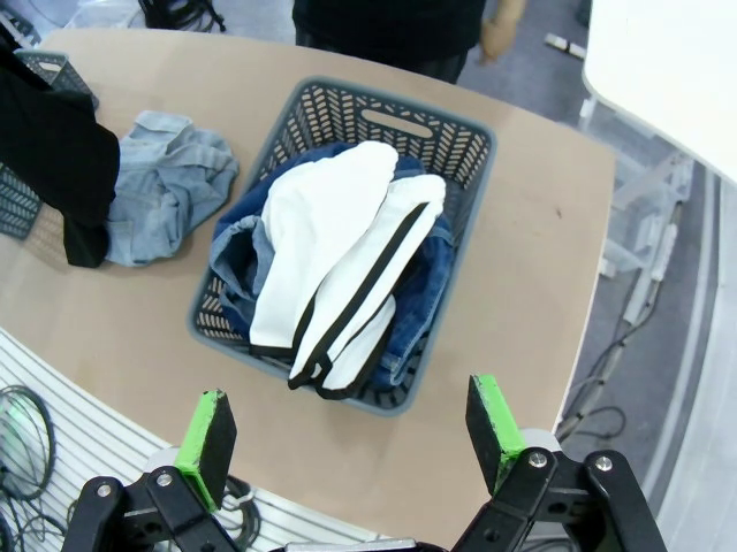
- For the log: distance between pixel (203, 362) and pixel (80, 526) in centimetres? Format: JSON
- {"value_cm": 44.4}
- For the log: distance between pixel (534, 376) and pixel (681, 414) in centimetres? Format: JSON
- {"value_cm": 131.2}
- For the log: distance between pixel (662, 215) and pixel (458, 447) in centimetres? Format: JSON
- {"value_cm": 145.3}
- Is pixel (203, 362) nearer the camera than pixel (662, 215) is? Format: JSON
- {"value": true}
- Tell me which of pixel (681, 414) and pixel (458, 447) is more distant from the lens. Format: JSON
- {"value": "pixel (681, 414)"}
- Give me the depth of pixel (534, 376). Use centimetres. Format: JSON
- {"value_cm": 47.0}
